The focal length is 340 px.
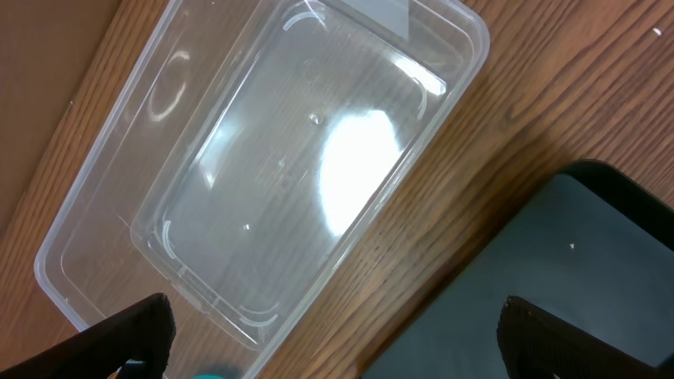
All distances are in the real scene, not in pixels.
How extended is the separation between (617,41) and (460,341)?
0.259 metres

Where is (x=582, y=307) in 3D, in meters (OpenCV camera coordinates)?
(0.194, 0.093, 0.263)

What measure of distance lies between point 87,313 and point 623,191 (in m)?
0.527

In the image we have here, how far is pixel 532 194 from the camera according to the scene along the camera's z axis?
268 mm

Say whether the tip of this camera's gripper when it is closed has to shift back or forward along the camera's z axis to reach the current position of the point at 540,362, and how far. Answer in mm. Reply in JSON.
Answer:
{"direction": "back", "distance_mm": 17}

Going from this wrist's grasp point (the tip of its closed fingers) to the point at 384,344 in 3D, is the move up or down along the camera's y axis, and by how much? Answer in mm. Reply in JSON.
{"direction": "down", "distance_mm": 106}

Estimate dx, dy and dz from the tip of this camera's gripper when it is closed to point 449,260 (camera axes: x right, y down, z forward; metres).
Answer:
(0.097, 0.026, 0.192)

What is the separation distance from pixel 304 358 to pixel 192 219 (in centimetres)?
17.3

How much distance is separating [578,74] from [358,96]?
0.549ft

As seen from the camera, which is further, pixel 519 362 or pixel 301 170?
pixel 301 170

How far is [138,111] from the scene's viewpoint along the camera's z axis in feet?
1.139

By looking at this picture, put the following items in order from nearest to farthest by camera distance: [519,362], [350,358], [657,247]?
[519,362] → [657,247] → [350,358]

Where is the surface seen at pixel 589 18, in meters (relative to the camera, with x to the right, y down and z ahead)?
(0.188, -0.125, 0.249)

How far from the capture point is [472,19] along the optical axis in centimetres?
26.7

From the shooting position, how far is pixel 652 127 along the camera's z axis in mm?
245

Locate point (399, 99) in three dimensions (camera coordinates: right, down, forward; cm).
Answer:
(5.5, -7.4, 28.4)

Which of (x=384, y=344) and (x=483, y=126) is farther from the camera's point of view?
(x=384, y=344)

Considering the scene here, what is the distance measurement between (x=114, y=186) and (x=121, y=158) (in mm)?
32

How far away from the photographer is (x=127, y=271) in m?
0.364

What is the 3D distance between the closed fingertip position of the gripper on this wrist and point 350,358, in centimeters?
25.0

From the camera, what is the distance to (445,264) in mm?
288

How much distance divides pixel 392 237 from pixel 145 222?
0.828ft

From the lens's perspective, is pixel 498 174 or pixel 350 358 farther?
pixel 350 358

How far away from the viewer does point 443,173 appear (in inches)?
11.14

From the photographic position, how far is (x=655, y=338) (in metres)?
0.254

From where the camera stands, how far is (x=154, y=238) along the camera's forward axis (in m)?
0.352

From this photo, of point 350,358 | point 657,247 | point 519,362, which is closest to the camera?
point 519,362
